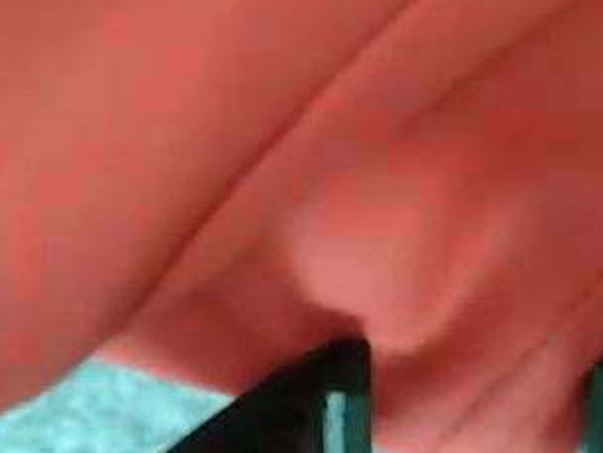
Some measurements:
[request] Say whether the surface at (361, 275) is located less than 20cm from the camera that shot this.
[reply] Yes.
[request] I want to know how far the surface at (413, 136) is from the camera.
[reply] 9.9cm.
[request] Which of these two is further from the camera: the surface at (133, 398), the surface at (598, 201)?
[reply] The surface at (133, 398).
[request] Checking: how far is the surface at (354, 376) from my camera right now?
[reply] 11.0cm.
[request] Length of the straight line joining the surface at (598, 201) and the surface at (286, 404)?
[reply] 4.4cm.
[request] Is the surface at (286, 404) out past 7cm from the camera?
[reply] Yes.
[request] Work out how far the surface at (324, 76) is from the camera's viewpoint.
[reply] 9.1cm.
